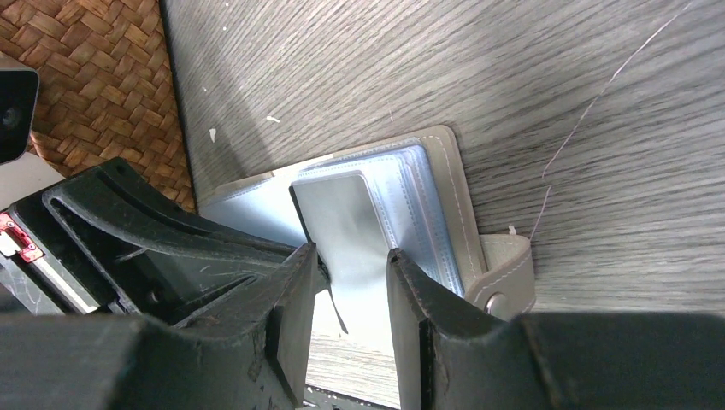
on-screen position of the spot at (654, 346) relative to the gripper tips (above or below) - below
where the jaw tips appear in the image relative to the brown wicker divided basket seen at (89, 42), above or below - below
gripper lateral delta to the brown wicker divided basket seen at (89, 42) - left: 5.1 inches
